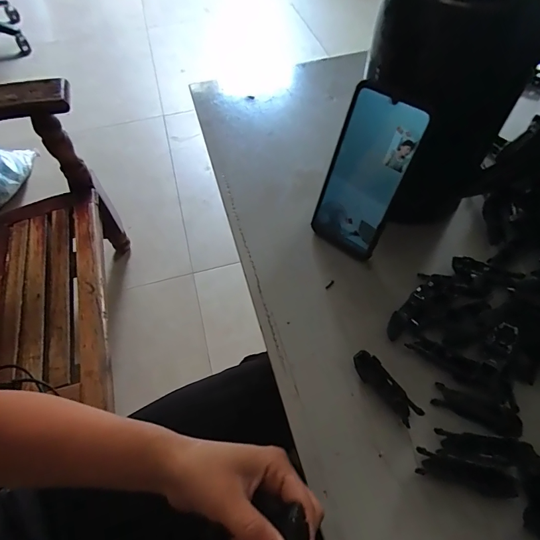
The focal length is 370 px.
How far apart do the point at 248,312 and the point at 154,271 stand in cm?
34.3

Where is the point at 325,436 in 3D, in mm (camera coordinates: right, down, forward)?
(48, 145, 325)

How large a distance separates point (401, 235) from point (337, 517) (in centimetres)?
29.8

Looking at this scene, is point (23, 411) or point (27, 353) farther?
point (27, 353)

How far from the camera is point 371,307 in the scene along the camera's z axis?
1.269 feet

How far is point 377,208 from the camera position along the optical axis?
37.7 centimetres

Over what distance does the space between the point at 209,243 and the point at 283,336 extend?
809 millimetres

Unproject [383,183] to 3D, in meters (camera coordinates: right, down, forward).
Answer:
(0.110, -0.085, 0.362)

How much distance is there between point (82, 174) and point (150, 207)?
38.9 cm

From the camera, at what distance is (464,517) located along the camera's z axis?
0.29m

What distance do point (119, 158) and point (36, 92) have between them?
76.5cm

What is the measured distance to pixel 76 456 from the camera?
28.4 cm

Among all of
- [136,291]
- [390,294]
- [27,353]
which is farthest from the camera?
[136,291]

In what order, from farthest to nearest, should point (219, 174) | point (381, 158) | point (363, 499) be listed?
point (219, 174), point (381, 158), point (363, 499)

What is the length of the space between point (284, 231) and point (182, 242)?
76.4cm

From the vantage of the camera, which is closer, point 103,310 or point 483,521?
point 483,521

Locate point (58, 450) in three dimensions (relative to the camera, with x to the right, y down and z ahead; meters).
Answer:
(-0.162, 0.138, 0.284)

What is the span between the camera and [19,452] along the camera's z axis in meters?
0.28

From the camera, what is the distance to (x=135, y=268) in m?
1.12

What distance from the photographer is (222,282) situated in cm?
104.1

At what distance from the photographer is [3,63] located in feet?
6.78

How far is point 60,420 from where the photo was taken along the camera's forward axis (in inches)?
11.84

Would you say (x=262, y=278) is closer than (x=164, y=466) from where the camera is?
No
